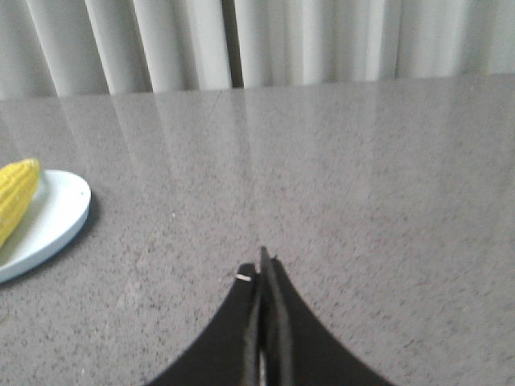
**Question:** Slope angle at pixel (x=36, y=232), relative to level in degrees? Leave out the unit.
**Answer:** 3

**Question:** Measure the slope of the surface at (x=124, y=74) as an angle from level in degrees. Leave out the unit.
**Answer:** 88

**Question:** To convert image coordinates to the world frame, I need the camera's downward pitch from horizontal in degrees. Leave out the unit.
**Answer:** 32

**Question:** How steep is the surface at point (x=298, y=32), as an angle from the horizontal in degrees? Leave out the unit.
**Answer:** 89

